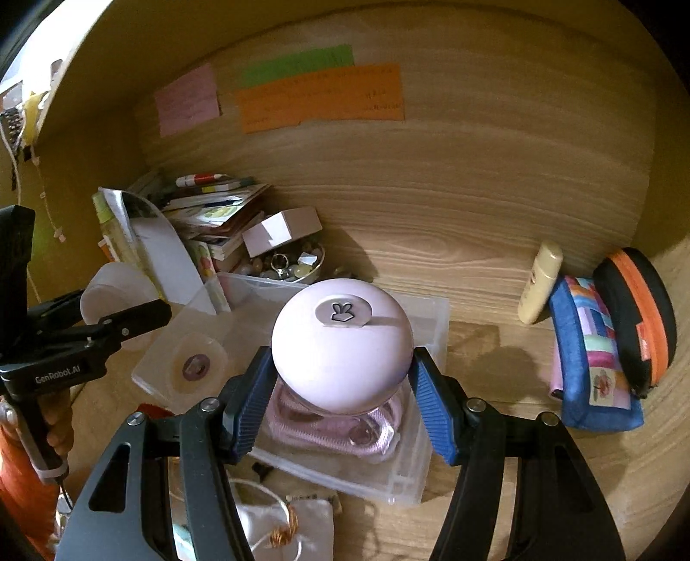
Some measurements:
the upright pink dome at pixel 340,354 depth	9.3 cm
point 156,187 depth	36.6 cm
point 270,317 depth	33.0 cm
